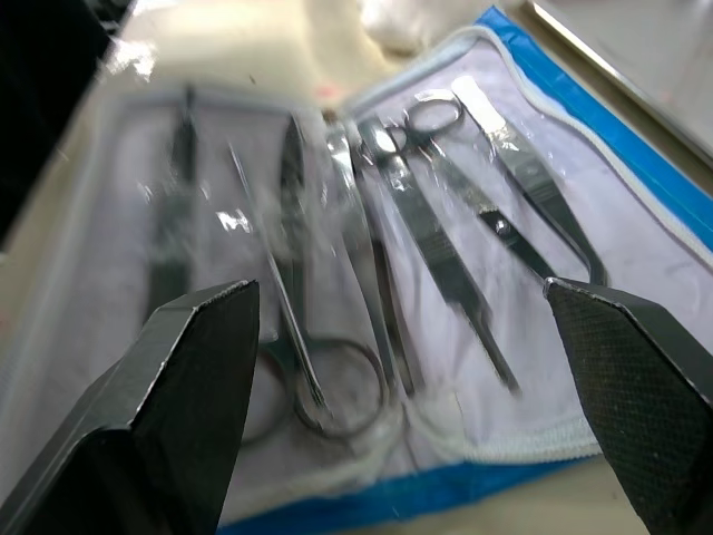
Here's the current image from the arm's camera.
Is the surface at <104, 80> nearer to the camera than the surface at <408, 320>, or the other way round? -> the surface at <408, 320>
distance the surface at <370, 196> and the surface at <408, 320>
Use inches. -> approximately 1.9 inches
distance the surface at <361, 119> and the surface at <104, 80>
Use inches. -> approximately 5.2 inches
